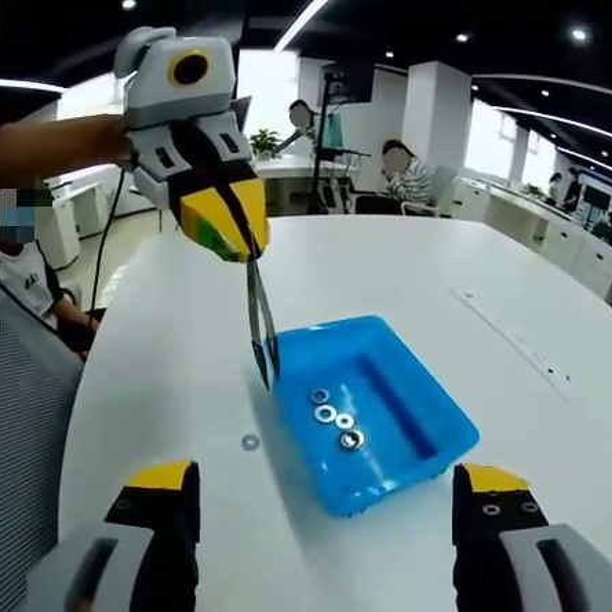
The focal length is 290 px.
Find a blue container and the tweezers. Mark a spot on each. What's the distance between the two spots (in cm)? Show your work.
Blue container: pixel (415, 430), depth ~ 24.6 cm
Tweezers: pixel (255, 286), depth ~ 15.3 cm
Difference in the image plane ~ 16.3 cm
Depth difference = 24.6 - 15.3 = 9.3 cm
Straight-line distance = sqrt(difference in the image plane**2 + depth difference**2) = sqrt(16.3**2 + 9.3**2) = 18.8 cm
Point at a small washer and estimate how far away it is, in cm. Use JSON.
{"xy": [323, 412], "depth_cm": 25.9}
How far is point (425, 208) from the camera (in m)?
1.970
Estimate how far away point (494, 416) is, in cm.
26.6
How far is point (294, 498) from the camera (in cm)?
19.4
